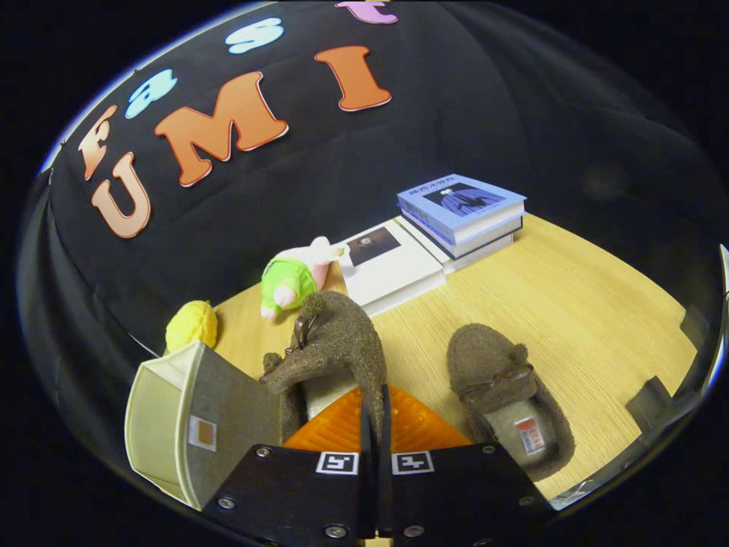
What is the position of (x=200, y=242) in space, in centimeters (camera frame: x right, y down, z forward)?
(-51.6, -11.6, 65.5)

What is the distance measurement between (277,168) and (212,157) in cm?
20.5

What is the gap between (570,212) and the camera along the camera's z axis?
0.630m

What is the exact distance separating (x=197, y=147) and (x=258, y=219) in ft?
1.104

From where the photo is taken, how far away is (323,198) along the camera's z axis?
689 millimetres

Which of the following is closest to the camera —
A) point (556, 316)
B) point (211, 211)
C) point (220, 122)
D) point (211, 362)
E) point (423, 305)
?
point (211, 362)

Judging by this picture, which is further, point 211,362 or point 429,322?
point 429,322

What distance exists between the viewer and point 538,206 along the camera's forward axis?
0.754 m

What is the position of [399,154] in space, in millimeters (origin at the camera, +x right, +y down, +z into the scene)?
(98, -407, 659)

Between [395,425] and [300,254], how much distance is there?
15.92 inches

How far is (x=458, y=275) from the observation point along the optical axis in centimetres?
41.4

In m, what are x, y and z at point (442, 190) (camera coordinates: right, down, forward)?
(0.165, -0.207, 0.492)

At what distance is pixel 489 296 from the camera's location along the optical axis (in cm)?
34.6

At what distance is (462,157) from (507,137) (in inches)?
8.71

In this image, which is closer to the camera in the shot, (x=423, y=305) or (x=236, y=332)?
(x=423, y=305)

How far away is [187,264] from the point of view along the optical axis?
675 millimetres

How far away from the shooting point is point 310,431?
0.086 metres

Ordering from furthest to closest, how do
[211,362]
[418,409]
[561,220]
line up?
[561,220], [211,362], [418,409]

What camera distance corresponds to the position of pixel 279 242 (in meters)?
0.727

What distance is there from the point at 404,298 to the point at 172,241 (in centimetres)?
73.8

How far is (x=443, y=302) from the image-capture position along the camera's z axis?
0.374 m

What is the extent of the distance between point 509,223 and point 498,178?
1.697ft
